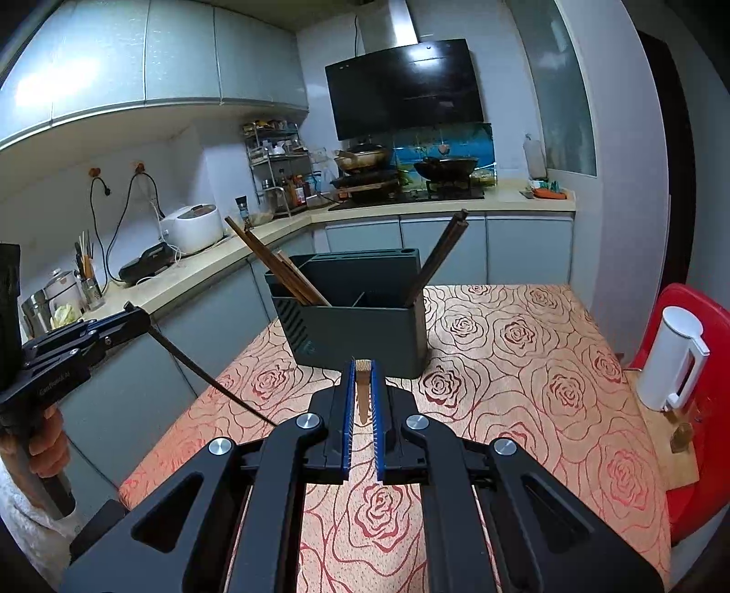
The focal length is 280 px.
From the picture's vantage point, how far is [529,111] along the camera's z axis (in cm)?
109.4

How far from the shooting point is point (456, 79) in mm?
1088

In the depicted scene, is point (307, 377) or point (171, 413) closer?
point (307, 377)

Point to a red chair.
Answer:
(703,411)

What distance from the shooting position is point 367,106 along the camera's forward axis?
133.2cm

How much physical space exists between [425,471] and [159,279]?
3.535ft

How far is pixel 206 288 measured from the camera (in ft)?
2.632

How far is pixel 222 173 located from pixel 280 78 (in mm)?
722

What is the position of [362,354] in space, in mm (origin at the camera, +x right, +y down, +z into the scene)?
(1, 77, 387)

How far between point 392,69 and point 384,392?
1.698 meters

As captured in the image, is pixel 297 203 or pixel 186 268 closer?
pixel 186 268

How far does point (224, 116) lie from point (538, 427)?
1698mm

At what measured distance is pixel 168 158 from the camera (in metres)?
1.125

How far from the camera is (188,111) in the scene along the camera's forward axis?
2.857 feet

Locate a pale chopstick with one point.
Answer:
(363, 392)

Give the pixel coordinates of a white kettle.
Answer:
[671,365]

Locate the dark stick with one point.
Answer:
(211,379)

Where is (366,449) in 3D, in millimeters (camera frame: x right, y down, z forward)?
(4, 170, 285)

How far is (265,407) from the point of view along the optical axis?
0.370m

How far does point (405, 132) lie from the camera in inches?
56.81

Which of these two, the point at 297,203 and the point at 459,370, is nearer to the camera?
the point at 459,370
